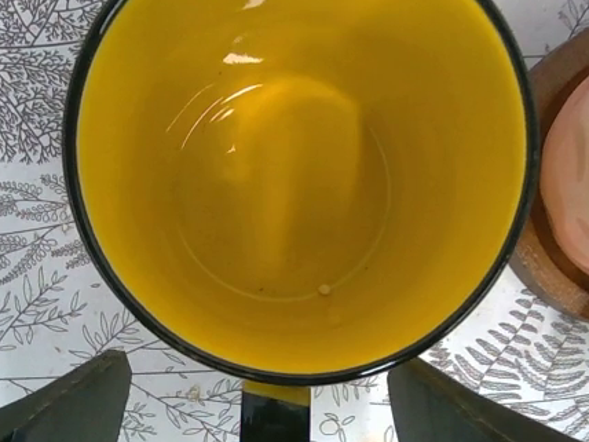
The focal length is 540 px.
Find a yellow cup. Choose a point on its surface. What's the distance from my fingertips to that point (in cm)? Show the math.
Where the fingertips would meet: pixel (256, 363), depth ~ 14.9 cm
Yellow cup: pixel (302, 165), depth ~ 16.8 cm
Ahead = object depth - fingertip depth = 16.8 - 14.9 = 1.9 cm
Right of the fingertips ~ 1.4 cm
Down from the fingertips ~ -6.0 cm
Total distance = sqrt(ahead**2 + right**2 + down**2) = sqrt(1.9**2 + 1.4**2 + (-6.0)**2) = 6.4 cm
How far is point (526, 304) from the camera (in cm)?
19.6
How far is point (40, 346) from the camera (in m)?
0.194
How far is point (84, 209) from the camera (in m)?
0.098
